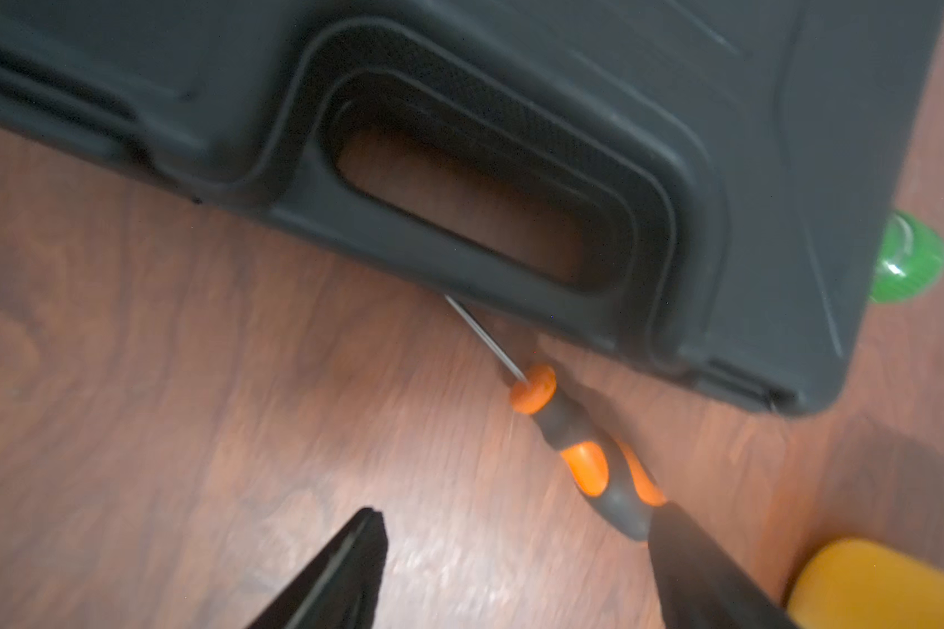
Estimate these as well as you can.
Query: Check whether the end effector's approach axis comes within 4 cm of the handle at pixel (579, 453).
Result: yes
Query: What's the left-right and up-down distance between where the gripper is pointing and the black tool case at pixel (573, 77)? Round it.
Result: 1 cm right and 9 cm up
Query: Robot self-check: advance 2 cm in gripper direction; still short of the handle at pixel (579, 453)?
Result: yes
